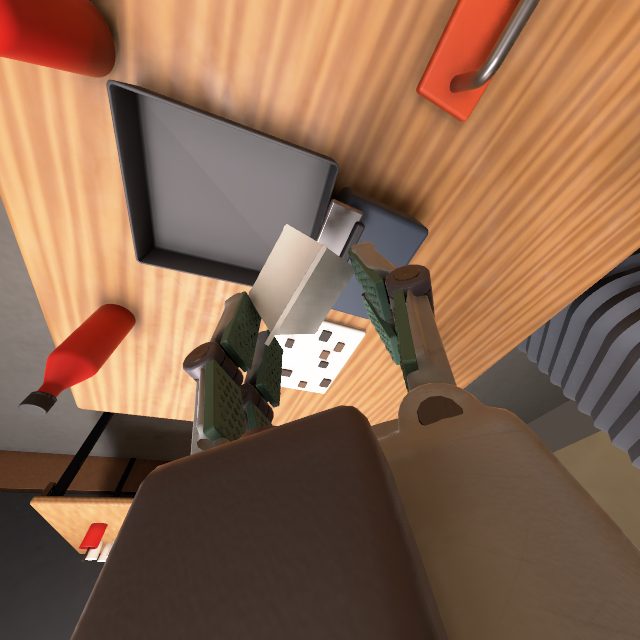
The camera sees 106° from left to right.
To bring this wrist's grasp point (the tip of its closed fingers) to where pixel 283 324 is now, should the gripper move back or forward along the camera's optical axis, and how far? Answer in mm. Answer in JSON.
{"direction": "back", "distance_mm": 19}

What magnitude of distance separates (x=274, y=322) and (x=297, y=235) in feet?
0.151

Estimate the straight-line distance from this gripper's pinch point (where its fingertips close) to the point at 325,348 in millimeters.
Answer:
367

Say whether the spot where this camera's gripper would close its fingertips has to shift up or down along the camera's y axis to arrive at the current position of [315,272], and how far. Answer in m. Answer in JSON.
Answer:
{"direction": "up", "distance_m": 0.021}

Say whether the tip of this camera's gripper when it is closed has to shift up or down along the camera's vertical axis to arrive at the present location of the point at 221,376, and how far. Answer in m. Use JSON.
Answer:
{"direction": "down", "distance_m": 0.022}

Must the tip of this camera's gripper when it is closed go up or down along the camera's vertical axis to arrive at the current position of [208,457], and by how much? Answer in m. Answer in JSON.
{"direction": "down", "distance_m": 0.018}

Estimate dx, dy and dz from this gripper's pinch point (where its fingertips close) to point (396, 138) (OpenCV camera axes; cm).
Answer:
(9.6, -22.0, 15.6)

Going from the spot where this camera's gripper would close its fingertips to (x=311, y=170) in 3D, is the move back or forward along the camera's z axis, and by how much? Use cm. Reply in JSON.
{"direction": "forward", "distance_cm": 16.7}

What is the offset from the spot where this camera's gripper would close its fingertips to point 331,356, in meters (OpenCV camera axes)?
(0.028, 0.079, 0.379)

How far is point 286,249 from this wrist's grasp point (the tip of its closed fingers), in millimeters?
40

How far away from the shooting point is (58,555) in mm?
1968

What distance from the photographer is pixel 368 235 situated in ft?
0.999

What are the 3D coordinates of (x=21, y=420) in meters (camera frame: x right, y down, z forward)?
(-2.484, 0.836, 2.000)

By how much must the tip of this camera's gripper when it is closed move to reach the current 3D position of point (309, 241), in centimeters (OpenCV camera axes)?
(-0.1, -3.6, -2.3)

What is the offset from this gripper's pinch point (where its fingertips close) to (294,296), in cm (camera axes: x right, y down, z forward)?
(-0.7, -0.9, -3.9)

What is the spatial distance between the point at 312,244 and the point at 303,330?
49 millimetres

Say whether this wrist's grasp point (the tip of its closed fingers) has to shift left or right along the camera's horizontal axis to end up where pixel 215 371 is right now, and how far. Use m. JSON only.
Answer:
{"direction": "left", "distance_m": 0.035}

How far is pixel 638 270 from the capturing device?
48.5 cm

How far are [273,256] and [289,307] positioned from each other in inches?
1.98

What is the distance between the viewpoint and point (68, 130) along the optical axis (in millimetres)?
264
